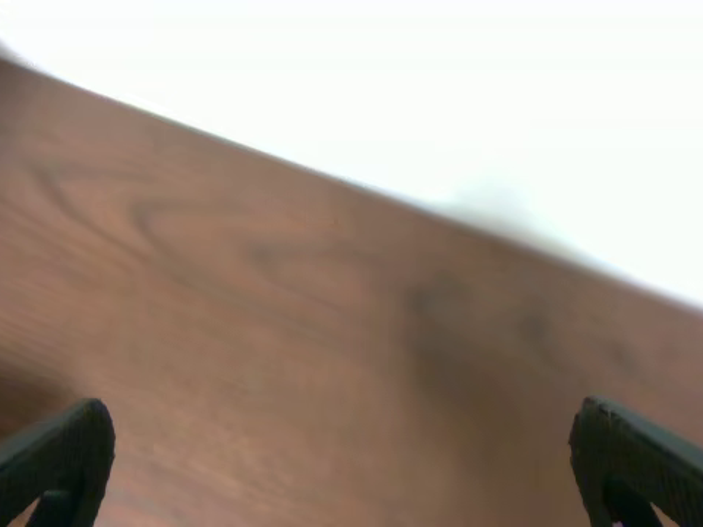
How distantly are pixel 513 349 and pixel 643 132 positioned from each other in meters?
0.180

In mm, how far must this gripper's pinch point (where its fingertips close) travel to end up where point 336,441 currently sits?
249

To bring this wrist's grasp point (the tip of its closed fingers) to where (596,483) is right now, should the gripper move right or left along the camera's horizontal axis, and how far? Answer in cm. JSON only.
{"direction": "right", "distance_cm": 4.7}

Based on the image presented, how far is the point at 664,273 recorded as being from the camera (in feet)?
1.338

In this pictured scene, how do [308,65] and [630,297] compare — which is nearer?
[308,65]

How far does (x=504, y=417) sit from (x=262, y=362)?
18.3 cm

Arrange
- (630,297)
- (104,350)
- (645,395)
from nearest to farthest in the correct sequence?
(104,350)
(645,395)
(630,297)

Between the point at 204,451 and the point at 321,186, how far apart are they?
240mm

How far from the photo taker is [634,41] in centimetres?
27.7

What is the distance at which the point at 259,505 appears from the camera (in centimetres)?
30.2

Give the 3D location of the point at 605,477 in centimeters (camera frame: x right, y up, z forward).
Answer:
(4.4, -3.8, 8.4)

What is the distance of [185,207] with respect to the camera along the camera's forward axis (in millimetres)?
402

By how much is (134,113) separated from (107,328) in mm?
218

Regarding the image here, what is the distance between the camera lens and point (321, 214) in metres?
0.418

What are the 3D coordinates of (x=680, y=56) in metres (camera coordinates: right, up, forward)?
(0.188, 0.119, 0.274)

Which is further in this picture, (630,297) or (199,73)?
(630,297)

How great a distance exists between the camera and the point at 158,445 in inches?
12.20

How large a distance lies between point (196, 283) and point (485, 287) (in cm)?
23.7

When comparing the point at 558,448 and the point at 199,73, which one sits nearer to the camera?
the point at 558,448

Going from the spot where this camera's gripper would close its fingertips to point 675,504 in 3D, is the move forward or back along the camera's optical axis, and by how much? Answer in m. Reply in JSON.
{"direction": "back", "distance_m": 0.028}

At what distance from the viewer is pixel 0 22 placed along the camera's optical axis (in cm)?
41.4

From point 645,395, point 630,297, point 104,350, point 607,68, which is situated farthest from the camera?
point 630,297

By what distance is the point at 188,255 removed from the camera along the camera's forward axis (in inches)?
14.96

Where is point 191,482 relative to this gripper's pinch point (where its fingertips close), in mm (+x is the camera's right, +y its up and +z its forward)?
(-101, -107, 208)

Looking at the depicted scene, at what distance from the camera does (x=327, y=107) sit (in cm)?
38.0

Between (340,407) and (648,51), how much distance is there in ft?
0.970

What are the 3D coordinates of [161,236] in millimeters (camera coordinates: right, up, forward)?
(-156, 22, 384)
